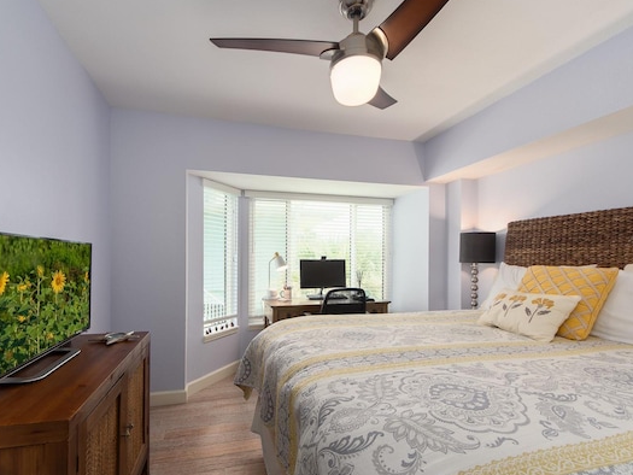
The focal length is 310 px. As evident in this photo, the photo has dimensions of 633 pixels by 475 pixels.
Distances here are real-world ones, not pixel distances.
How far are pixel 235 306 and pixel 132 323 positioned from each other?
1135mm

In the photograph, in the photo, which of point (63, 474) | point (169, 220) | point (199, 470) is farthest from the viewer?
point (169, 220)

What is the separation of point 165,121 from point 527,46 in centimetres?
265

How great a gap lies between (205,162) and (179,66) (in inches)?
34.3

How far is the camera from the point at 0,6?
1185 mm

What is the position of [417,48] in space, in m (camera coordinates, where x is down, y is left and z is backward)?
(-1.13, -0.60, -1.95)

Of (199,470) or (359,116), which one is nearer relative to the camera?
(199,470)

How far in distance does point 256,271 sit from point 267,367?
214 centimetres

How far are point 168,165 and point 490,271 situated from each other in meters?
3.17

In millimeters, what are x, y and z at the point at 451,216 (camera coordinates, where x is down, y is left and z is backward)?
(-227, -1435, -3532)

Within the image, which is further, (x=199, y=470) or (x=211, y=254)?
(x=211, y=254)

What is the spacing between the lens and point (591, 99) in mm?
2033

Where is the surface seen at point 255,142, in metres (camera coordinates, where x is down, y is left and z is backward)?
(-0.89, 0.59, -2.92)

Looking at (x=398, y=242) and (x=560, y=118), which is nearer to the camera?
(x=560, y=118)

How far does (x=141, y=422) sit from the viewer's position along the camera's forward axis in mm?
1574

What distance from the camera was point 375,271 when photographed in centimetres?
426

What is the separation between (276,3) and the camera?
155cm

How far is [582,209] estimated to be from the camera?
2467 millimetres

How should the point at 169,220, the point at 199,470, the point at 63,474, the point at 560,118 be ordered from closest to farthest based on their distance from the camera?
the point at 63,474 < the point at 199,470 < the point at 560,118 < the point at 169,220

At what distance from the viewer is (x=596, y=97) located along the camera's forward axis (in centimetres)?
201

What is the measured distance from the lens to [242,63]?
2011 mm

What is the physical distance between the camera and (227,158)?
282cm

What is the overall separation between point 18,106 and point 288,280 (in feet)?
9.62
